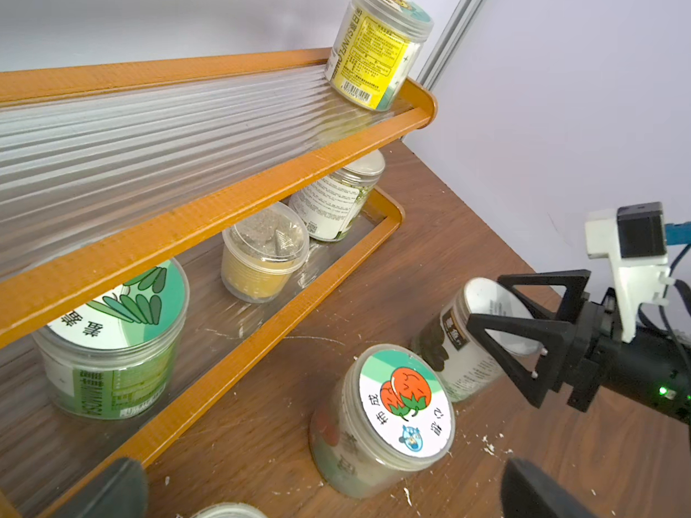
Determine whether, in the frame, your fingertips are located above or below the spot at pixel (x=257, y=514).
Above.
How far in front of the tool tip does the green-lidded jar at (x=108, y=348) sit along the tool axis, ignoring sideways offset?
9.3cm.
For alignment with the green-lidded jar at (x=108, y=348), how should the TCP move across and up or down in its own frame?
Left: 11.1cm and down: 4.7cm.
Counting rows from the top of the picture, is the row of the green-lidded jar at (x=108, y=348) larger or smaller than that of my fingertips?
Smaller.
